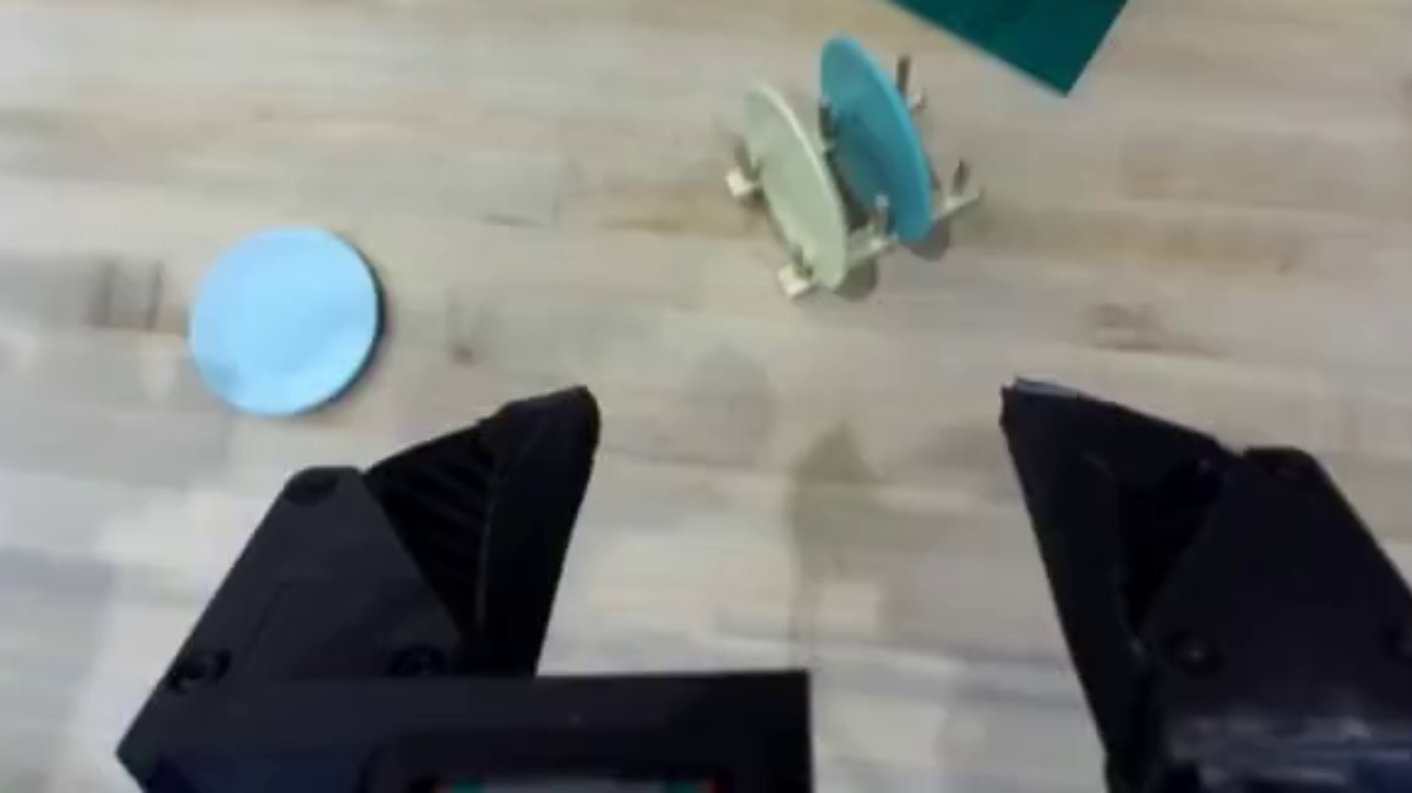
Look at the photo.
**Question:** Across, is the blue plate bigger than 30 cm?
**Answer:** no

**Question:** Find the real distance, not the image one, between the blue plate at [285, 319] and the rack at [833, 255].
**Answer:** It comes to 33.7 cm.

**Question:** Pick the farther one: the blue plate or the rack.
**Answer:** I'd go with the blue plate.

